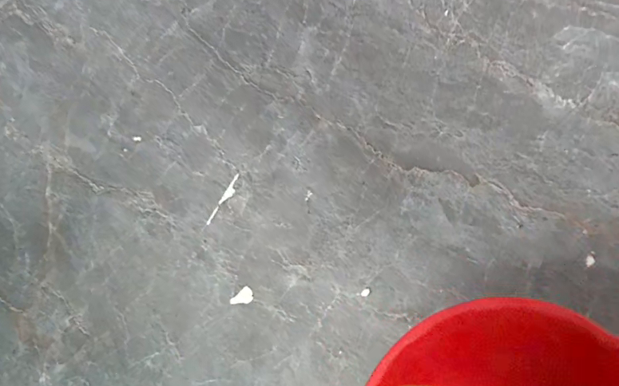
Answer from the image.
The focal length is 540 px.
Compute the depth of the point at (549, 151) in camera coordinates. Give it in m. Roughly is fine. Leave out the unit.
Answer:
0.21
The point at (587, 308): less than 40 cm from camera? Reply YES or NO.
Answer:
YES.
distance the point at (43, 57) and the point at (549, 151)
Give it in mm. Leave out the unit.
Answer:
275
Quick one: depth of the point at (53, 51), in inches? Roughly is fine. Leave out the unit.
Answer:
13
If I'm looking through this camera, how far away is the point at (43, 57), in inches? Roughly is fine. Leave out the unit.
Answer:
13
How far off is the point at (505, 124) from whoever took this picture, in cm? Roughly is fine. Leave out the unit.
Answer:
22
